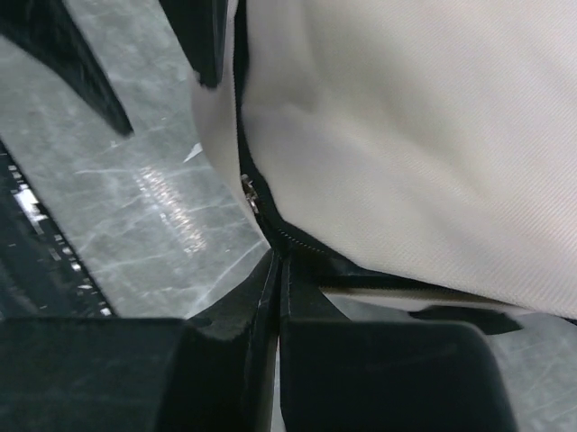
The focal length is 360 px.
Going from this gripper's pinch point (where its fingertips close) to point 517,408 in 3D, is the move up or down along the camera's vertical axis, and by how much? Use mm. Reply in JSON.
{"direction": "down", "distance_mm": 117}

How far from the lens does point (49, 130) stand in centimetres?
25.7

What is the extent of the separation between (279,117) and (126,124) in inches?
2.57

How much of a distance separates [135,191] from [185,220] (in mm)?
42

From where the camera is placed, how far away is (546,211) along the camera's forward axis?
12.1cm

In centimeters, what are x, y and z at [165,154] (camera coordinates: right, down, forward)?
(-9.4, -4.3, 25.6)

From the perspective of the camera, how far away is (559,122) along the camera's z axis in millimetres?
136

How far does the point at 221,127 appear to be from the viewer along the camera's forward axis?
0.160 m

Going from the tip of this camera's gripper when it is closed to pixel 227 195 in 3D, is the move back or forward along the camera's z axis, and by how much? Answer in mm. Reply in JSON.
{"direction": "forward", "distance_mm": 105}

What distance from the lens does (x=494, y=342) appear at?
247mm

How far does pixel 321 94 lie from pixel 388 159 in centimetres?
4.4

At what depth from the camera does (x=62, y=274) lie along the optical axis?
24.9 cm

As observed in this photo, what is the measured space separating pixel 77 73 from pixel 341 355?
10.2 centimetres

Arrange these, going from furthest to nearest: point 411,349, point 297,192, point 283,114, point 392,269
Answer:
1. point 283,114
2. point 297,192
3. point 392,269
4. point 411,349

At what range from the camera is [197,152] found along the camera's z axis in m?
0.256

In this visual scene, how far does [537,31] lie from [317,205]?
119mm

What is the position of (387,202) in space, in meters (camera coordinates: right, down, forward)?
(0.033, -0.004, 0.129)

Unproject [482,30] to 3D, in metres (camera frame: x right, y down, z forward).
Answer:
(0.078, -0.077, 0.146)

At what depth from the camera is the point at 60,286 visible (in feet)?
0.813

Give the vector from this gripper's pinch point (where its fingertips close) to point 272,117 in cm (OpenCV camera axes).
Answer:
(-0.5, -6.2, 1.2)

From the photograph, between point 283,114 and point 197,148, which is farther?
point 197,148

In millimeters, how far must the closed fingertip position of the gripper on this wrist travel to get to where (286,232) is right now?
19

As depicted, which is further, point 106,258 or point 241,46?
point 106,258

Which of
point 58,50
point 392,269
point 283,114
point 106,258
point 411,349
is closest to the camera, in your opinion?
point 411,349

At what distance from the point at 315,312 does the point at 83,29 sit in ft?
0.959

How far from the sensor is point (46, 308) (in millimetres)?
246
